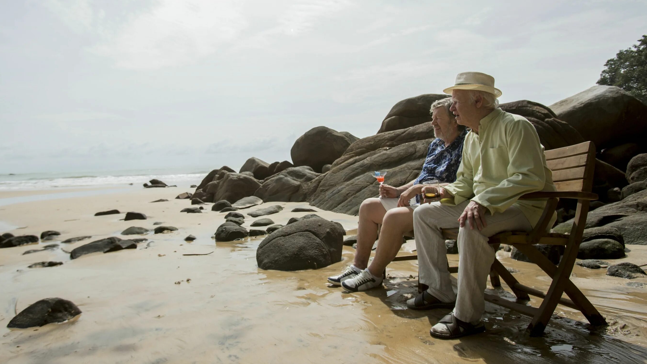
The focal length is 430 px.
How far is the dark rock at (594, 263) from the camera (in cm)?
493.4
